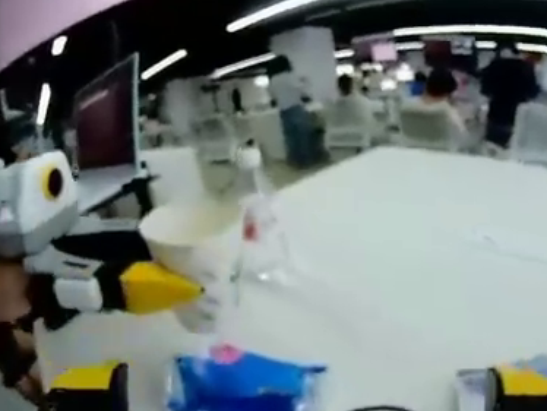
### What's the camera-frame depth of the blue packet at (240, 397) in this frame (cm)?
21.7 cm

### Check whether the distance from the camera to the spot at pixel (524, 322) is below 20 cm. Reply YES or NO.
NO

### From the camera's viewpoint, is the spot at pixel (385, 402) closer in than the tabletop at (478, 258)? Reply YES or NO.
YES

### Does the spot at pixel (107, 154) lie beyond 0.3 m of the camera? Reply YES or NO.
YES

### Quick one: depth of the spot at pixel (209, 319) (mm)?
203 mm

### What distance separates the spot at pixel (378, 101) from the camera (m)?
3.157 m

